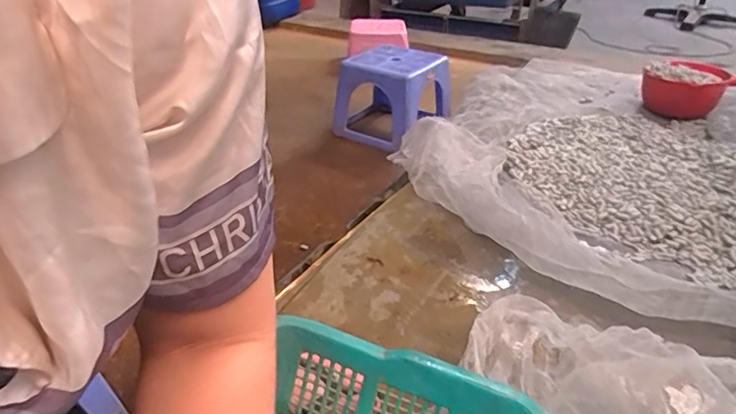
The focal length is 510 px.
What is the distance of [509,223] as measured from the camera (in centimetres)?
75.2

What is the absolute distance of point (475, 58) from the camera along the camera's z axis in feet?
6.835

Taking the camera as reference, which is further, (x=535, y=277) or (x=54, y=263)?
(x=535, y=277)

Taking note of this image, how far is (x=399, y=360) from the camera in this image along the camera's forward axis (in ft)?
1.434

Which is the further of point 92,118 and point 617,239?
point 617,239

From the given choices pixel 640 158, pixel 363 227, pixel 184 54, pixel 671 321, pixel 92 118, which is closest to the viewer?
pixel 92 118

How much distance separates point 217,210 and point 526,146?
90.9 centimetres

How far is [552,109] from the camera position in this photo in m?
1.227

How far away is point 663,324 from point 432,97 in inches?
38.98

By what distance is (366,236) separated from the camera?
0.790 m

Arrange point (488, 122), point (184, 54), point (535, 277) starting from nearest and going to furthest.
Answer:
point (184, 54), point (535, 277), point (488, 122)

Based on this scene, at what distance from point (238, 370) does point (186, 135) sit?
0.451 ft

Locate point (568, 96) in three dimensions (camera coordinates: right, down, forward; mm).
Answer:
(509, -281, 1298)

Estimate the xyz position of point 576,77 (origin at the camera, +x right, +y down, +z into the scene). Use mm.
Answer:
(573, -356, 1405)

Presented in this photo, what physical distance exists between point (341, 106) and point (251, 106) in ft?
3.777

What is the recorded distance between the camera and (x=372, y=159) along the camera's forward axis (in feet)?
4.289

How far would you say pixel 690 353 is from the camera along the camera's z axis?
0.485 metres

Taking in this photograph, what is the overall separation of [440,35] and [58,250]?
7.532 ft

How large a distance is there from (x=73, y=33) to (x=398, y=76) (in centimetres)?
115.1

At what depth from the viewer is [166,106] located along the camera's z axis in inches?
8.09

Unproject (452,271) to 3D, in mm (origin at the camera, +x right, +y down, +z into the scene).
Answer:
(119, 91, 726)

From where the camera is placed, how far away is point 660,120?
121.0cm

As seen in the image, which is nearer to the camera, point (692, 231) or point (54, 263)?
point (54, 263)
